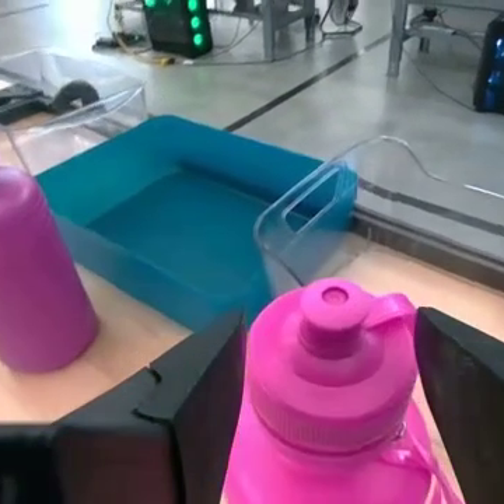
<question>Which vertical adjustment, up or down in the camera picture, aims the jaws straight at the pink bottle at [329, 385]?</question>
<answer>Go down to aim at the pink bottle at [329, 385].</answer>
